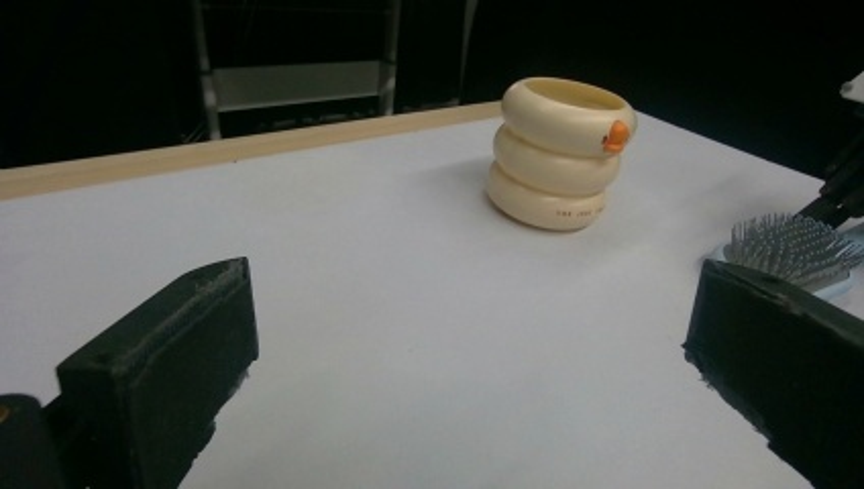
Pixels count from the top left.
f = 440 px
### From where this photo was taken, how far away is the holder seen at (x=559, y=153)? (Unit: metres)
Around 0.315 metres.

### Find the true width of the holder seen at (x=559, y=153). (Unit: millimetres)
Around 96 millimetres.

